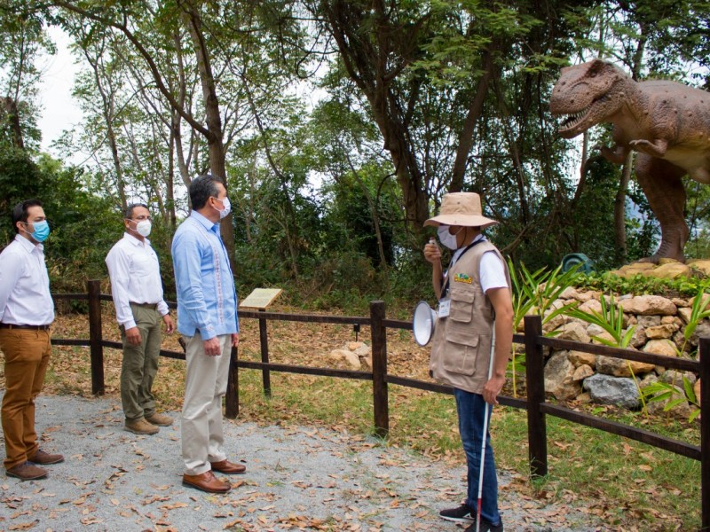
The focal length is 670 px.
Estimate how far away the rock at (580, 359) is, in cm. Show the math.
Edges: (568, 356), (596, 360)
True span ≈ 29.7 cm
Apparent span = sqrt((596 - 568)^2 + (360 - 356)^2) = 28 px
Depth = focal length * true span / apparent span = 670 * 29.7 / 28 = 710.7 cm
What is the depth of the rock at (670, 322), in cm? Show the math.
Edges: (661, 318), (682, 323)
True span ≈ 22.7 cm
Apparent span = sqrt((682 - 661)^2 + (323 - 318)^2) = 22 px
Depth = focal length * true span / apparent span = 670 * 22.7 / 22 = 691.3 cm
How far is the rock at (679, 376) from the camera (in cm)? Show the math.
Edges: (660, 376), (696, 381)
True span ≈ 35.5 cm
Apparent span = sqrt((696 - 660)^2 + (381 - 376)^2) = 36 px
Depth = focal length * true span / apparent span = 670 * 35.5 / 36 = 660.7 cm
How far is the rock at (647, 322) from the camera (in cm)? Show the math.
Edges: (637, 321), (661, 321)
True span ≈ 25.1 cm
Apparent span = 661 - 637 = 24 px
Depth = focal length * true span / apparent span = 670 * 25.1 / 24 = 700.7 cm
